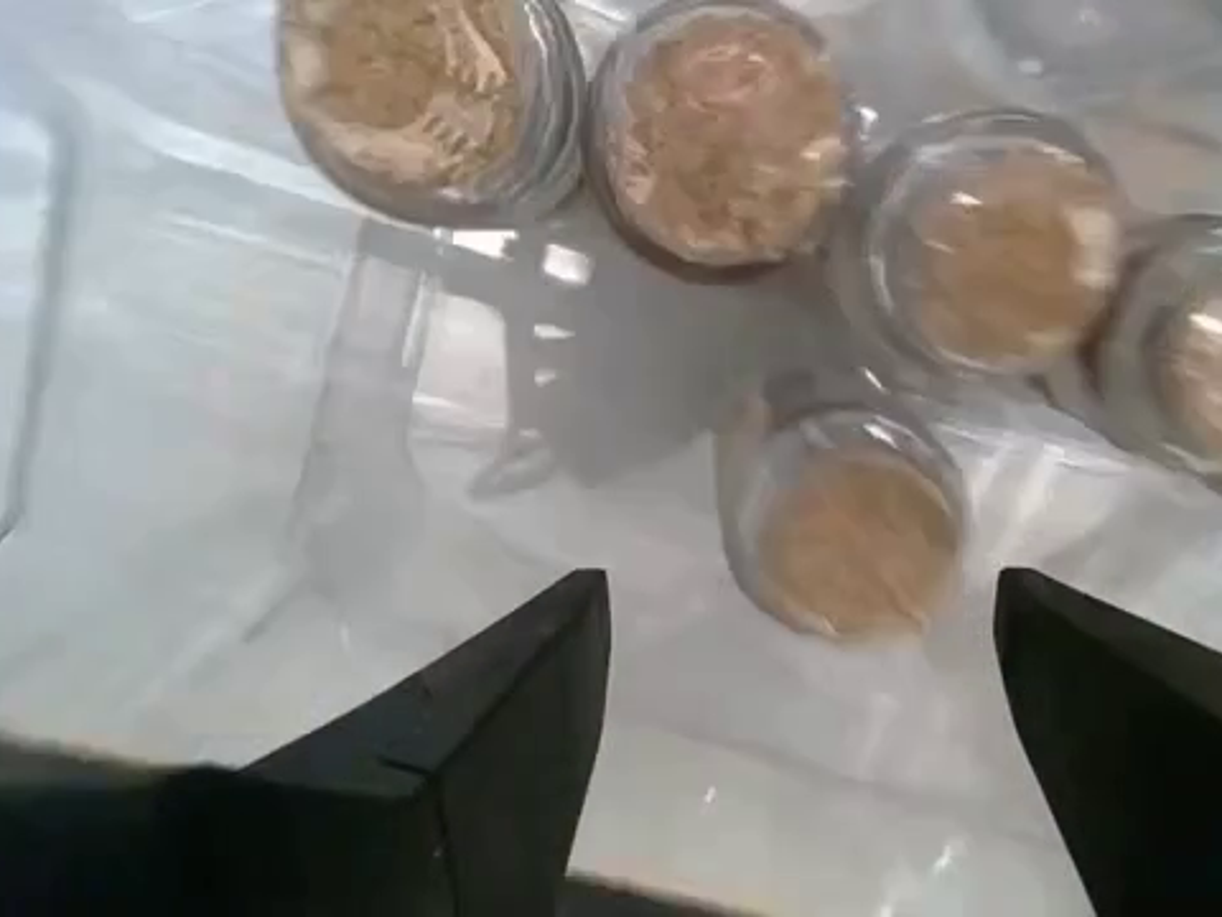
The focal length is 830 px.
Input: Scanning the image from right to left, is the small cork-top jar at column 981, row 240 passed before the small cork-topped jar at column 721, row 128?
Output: Yes
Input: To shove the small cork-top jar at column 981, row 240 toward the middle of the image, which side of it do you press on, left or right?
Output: Right
